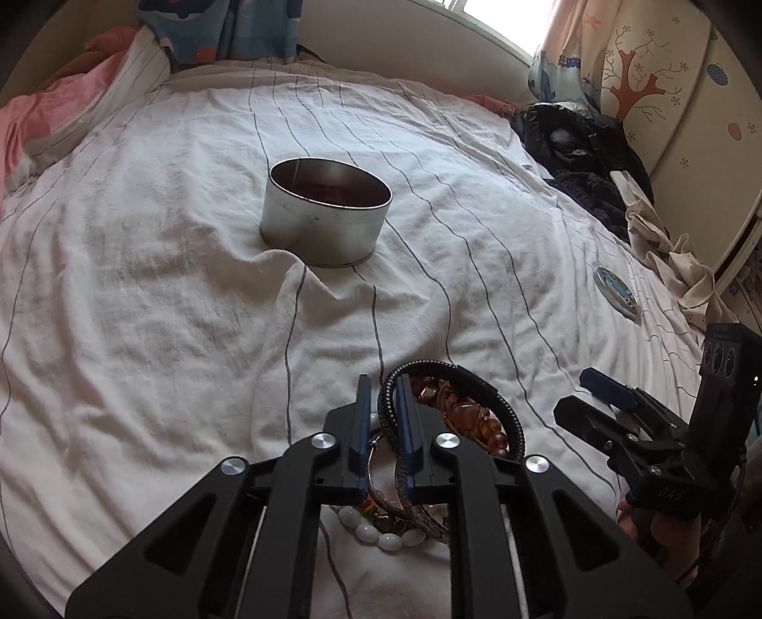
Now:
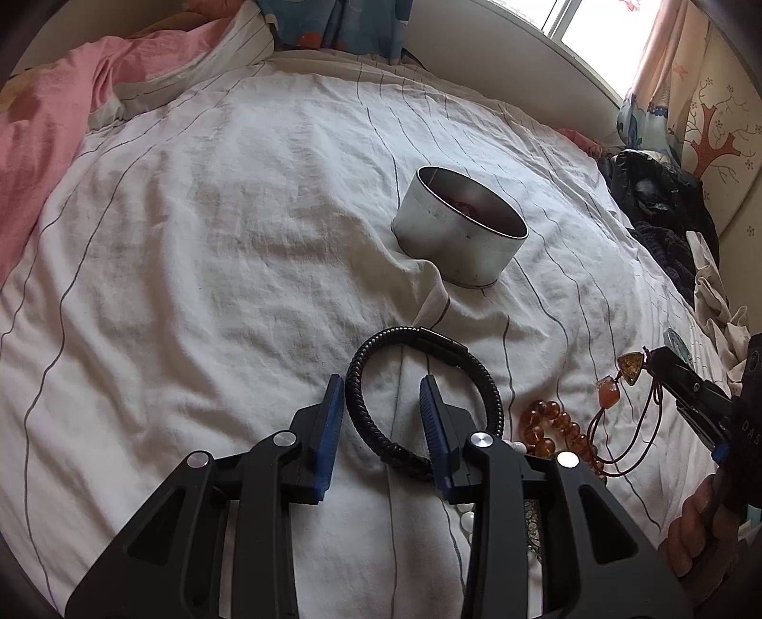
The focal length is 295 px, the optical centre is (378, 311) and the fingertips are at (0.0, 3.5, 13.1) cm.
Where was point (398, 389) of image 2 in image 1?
[256, 374]
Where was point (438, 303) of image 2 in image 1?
[292, 287]
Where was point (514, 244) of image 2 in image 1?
[369, 215]
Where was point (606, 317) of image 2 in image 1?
[510, 267]
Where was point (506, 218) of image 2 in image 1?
[376, 191]
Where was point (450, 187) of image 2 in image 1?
[315, 174]
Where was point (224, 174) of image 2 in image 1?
[109, 214]
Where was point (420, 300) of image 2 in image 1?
[273, 289]
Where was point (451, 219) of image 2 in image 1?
[297, 206]
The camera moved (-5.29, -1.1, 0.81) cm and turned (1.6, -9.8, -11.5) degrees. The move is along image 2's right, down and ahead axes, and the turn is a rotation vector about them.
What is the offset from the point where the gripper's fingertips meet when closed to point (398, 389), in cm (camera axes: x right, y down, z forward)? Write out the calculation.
Match in image 1: (256, 374)
Lens distortion: too large to triangulate
Depth ≈ 13.0 cm
Right of the camera = (x − centre x) × depth ÷ focal length = (398 − 378) × 13.0 ÷ 295 = 0.9 cm
Down from the camera = (y − centre y) × depth ÷ focal length = (389 − 311) × 13.0 ÷ 295 = 3.4 cm
From the fingertips = (right, down, depth) − fingertips = (0.9, 3.4, 13.0) − (0.0, 3.5, 13.1) = (0.9, -0.1, -0.1) cm
Would the fingertips close on that exact spot? yes
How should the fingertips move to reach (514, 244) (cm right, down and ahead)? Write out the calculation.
Match in image 1: (369, 215)
Lens distortion: too large to triangulate
Depth ≈ 18.3 cm
Right of the camera ≈ 9.3 cm
Down from the camera ≈ -4.6 cm
From the fingertips = (right, down, depth) − fingertips = (9.3, -4.6, 18.3) − (0.0, 3.5, 13.1) = (9.3, -8.1, 5.2) cm
Would the fingertips close on that exact spot? no
